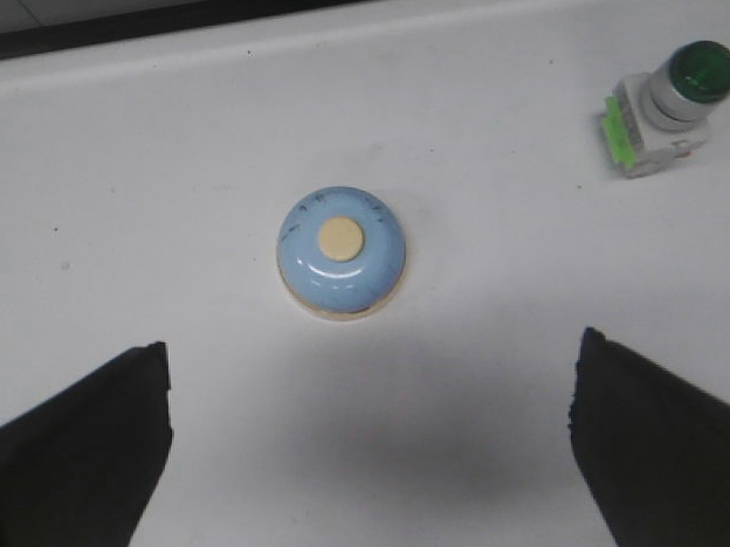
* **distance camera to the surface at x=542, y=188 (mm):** 294
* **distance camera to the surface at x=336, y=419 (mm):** 274
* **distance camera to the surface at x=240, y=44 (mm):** 311
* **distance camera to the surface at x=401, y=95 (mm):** 305
